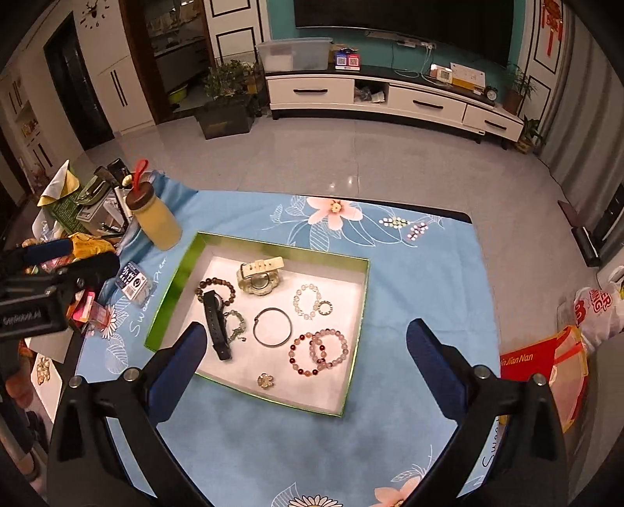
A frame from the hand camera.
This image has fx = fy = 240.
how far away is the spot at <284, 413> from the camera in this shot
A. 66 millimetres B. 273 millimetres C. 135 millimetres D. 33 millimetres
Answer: B
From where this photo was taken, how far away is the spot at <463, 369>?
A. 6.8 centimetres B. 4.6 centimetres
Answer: A
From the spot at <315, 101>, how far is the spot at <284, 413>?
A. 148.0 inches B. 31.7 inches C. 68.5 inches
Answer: C
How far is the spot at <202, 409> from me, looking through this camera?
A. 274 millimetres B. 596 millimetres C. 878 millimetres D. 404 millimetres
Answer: A
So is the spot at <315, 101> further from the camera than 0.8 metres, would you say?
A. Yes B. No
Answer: A
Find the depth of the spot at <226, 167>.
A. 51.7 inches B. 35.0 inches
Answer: A
